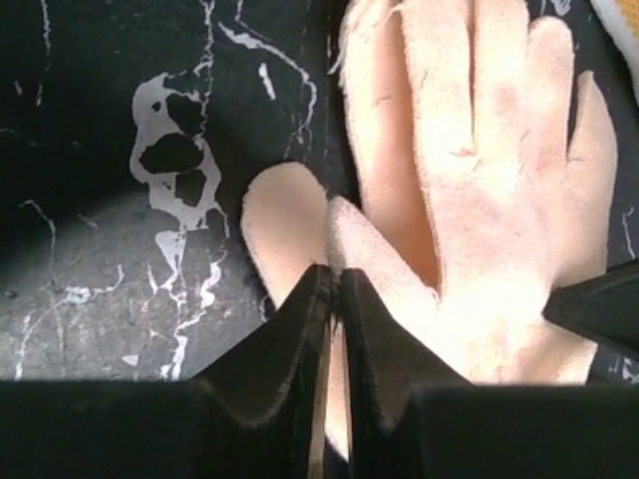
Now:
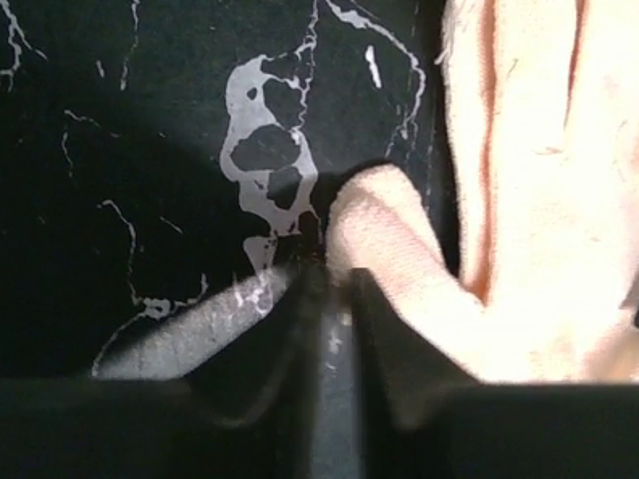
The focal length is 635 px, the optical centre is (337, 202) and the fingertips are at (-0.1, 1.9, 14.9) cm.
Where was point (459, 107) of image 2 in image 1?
[356, 114]
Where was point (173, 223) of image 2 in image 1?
[90, 220]
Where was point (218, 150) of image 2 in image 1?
[128, 156]
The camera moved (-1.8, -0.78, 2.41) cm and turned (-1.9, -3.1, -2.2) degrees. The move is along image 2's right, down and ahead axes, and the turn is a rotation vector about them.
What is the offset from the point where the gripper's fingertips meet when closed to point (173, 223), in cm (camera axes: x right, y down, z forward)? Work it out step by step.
Same point in image 1: (90, 220)
Lens distortion: small
With the camera's turn undone = (90, 220) rotated by (1.9, 3.1, 2.2) degrees = (129, 190)
Disparity in x = 129 − 173 = -44 px
Pixels from centre = 129 − 337 = -208 px
Depth = (focal length × move right − pixels from centre × move ahead) ÷ disparity = (635 × (-1.8) − (-208) × 2.41) ÷ (-44) = (-1143 − (-501.28)) ÷ (-44) = -641.72 ÷ (-44) = 14.6 cm
Right of the camera = (x − centre x) × depth ÷ focal length = (173 − 337) × 14.6 ÷ 635 = -3.8 cm
Down from the camera = (y − centre y) × depth ÷ focal length = (223 − 202) × 14.6 ÷ 635 = 0.5 cm
From the fingertips = (right, down, depth) − fingertips = (-3.8, 0.5, 14.6) − (-0.1, 1.9, 14.9) = (-3.7, -1.4, -0.3) cm
Between the fingers? maybe
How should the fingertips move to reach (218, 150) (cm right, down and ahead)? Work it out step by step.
Same point in image 1: (128, 156)
Lens distortion: small
With the camera's turn undone = (128, 156) rotated by (1.9, 3.1, 2.2) degrees = (167, 128)
Disparity in x = 167 − 218 = -51 px
Pixels from centre = 167 − 337 = -170 px
Depth = (focal length × move right − pixels from centre × move ahead) ÷ disparity = (635 × (-1.8) − (-170) × 2.41) ÷ (-51) = (-1143 − (-409.7)) ÷ (-51) = -733.3 ÷ (-51) = 14.4 cm
Right of the camera = (x − centre x) × depth ÷ focal length = (218 − 337) × 14.4 ÷ 635 = -2.7 cm
Down from the camera = (y − centre y) × depth ÷ focal length = (150 − 202) × 14.4 ÷ 635 = -1.2 cm
From the fingertips = (right, down, depth) − fingertips = (-2.7, -1.2, 14.4) − (-0.1, 1.9, 14.9) = (-2.6, -3.1, -0.5) cm
Between the fingers? no
